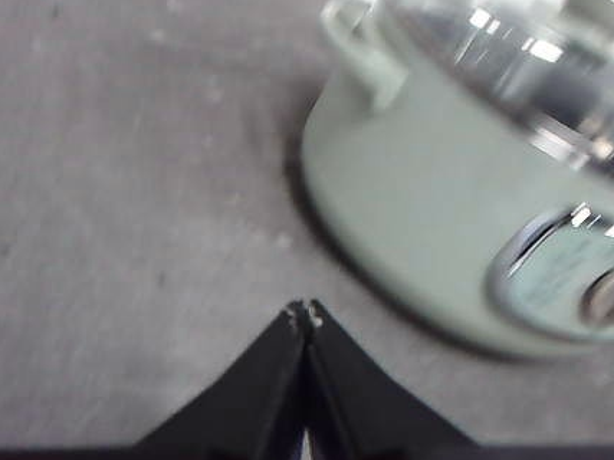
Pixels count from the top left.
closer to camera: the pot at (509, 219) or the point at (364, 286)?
The pot at (509, 219) sits closer.
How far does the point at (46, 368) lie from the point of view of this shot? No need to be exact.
It's 27 cm away.
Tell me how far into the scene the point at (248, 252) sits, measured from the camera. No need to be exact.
It's about 38 cm away.
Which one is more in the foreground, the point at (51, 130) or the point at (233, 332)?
The point at (233, 332) is nearer the lens.
